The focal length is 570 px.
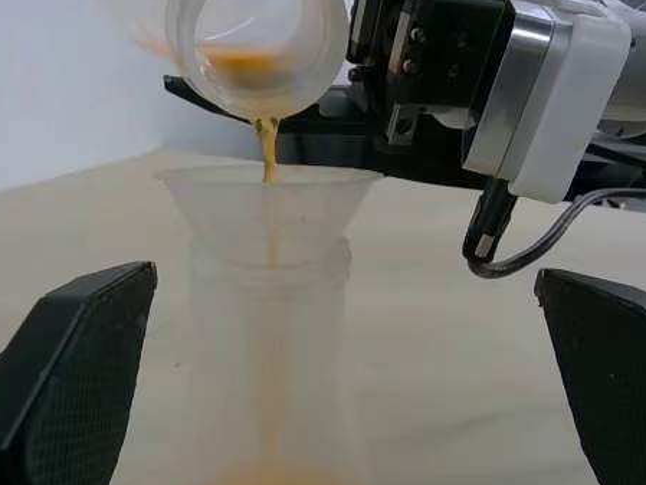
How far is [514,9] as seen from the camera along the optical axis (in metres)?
0.152

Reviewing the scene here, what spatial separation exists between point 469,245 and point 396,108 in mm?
59

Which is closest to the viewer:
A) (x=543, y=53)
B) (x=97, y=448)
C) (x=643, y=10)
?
(x=97, y=448)

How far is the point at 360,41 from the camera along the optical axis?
0.187m

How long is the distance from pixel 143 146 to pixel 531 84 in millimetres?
724

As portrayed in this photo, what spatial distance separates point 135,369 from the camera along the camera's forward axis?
90 mm

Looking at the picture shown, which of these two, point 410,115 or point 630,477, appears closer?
point 630,477

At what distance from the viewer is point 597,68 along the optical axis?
0.146 meters

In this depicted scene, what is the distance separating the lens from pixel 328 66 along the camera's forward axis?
173 mm

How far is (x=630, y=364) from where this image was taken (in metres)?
0.075

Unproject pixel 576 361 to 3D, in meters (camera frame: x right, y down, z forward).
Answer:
(0.040, 0.019, 0.089)

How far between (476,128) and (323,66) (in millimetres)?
50

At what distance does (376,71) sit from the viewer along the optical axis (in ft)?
0.629

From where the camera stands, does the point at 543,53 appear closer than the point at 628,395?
No

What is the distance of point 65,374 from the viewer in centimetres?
6.3

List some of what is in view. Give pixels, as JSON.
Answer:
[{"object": "bottle", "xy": [271, 449]}]

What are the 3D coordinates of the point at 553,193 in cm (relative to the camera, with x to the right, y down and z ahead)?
(6.4, -1.4, 16.0)

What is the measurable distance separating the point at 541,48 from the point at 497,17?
0.050ft
